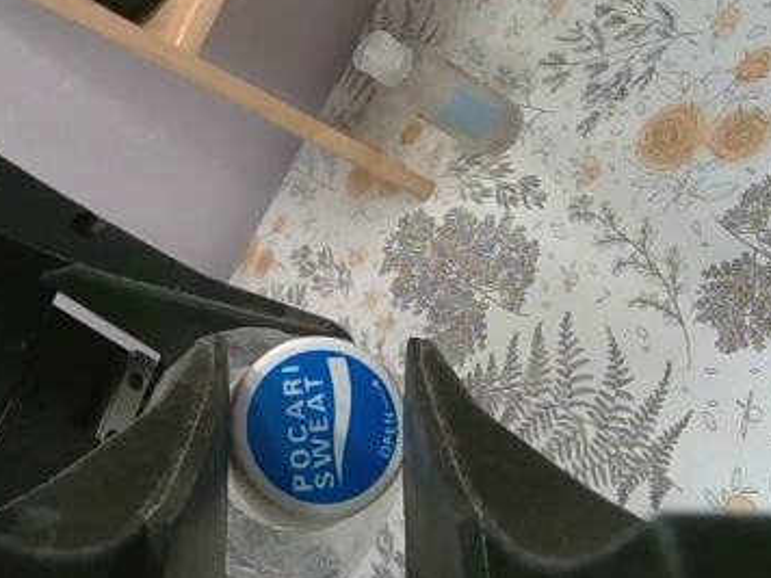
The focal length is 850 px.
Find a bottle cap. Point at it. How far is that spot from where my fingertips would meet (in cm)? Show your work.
Where the fingertips would meet: at (326, 361), depth ≈ 14.9 cm
Bottle cap: at (317, 405), depth ≈ 12.7 cm
Ahead = object depth − fingertip depth = 12.7 − 14.9 = -2.2 cm
Right of the fingertips ≈ -0.1 cm
Down from the fingertips ≈ 0.4 cm
Distance = √(ahead² + right² + down²) = √((-2.2)² + (-0.1)² + 0.4²) = 2.2 cm
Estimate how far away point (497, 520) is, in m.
0.073
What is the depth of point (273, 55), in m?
0.760
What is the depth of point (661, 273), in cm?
43.5
